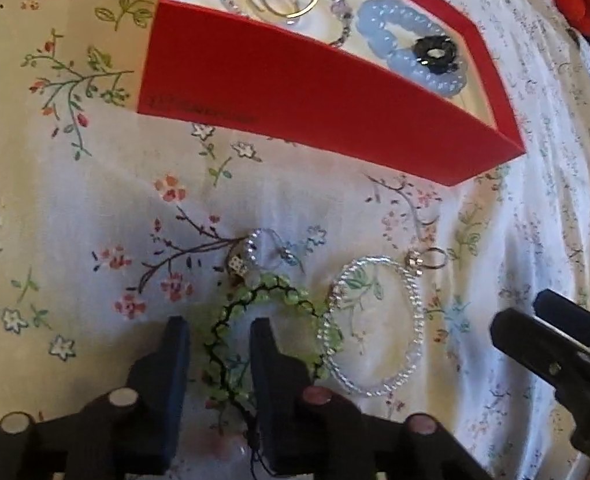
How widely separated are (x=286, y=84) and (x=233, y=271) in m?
0.068

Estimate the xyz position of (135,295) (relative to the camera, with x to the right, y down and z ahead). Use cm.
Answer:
(-5.2, 1.9, 10.8)

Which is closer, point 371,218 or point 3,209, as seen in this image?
point 3,209

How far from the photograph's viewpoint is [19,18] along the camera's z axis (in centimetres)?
9.6

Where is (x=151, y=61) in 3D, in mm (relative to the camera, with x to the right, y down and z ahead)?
(-41, -55, 93)

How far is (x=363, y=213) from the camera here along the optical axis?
161 mm

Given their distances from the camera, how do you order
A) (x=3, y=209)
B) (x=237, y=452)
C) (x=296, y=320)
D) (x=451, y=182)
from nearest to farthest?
(x=3, y=209) < (x=237, y=452) < (x=296, y=320) < (x=451, y=182)

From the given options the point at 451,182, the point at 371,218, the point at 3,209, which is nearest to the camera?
the point at 3,209

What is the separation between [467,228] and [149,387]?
19.2 cm

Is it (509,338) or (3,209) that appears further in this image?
(509,338)

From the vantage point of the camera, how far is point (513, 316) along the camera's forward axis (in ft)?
0.423

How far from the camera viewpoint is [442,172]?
181mm

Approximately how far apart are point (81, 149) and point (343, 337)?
127 millimetres

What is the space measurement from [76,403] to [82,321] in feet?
0.094

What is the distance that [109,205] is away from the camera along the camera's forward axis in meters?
0.109

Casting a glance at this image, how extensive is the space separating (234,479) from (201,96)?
140 mm

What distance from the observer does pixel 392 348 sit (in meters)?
0.159

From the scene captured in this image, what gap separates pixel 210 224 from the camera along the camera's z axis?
126mm

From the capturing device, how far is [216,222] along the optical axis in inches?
4.99

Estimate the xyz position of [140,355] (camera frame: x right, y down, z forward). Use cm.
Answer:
(-5.0, 3.9, 10.5)

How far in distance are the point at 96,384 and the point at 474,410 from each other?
202 mm

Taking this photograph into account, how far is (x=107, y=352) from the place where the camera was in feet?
0.327

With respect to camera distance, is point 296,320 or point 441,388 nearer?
point 296,320
